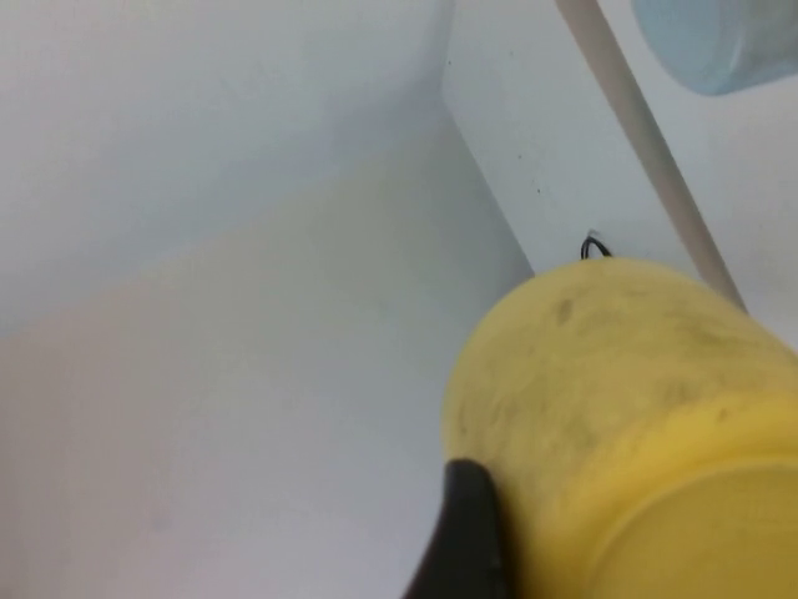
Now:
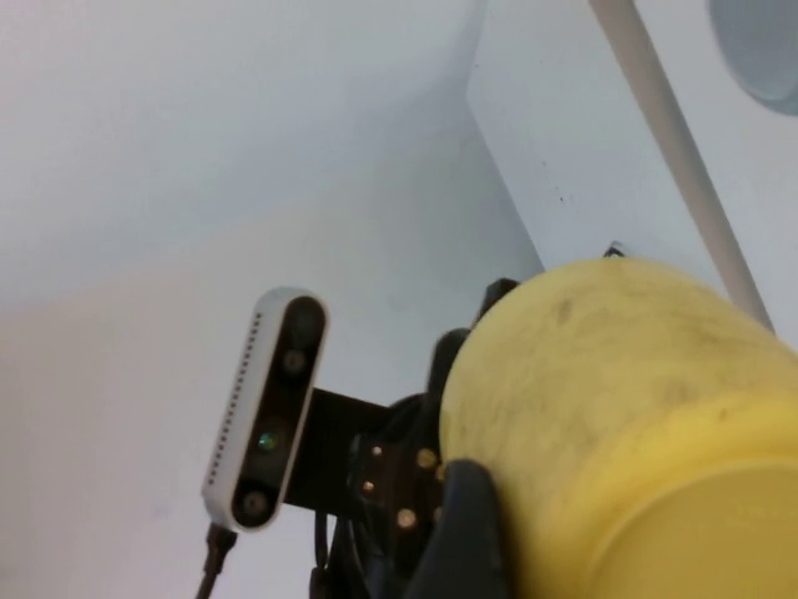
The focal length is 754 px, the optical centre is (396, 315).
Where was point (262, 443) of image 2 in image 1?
moved
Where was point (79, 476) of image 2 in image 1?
[71, 489]
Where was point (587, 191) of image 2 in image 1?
[563, 183]
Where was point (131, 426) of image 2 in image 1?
[121, 437]
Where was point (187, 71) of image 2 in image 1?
[156, 81]
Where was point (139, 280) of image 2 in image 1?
[123, 291]
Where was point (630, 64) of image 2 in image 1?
[594, 54]
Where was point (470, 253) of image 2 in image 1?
[453, 250]
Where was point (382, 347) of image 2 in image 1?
[369, 347]
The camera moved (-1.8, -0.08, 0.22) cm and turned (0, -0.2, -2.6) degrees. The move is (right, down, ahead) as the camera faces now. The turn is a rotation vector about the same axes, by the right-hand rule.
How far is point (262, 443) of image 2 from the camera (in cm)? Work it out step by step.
Same point in image 1: it moved, so can't triangulate
Depth ≈ 26.7 cm
